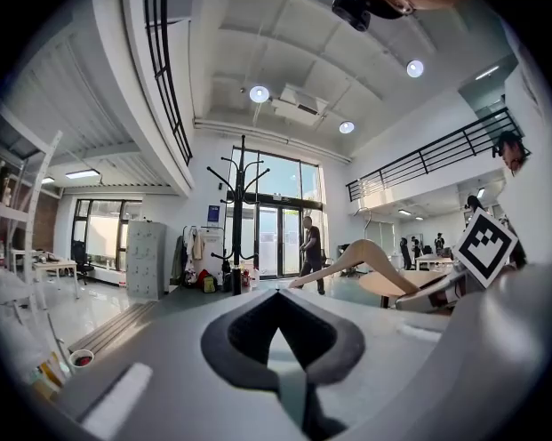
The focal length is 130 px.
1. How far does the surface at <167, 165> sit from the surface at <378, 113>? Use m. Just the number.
6.34
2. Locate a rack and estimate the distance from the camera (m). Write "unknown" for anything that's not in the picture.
<238, 225>, 0.71 meters
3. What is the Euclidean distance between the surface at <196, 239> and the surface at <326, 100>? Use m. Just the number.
5.60
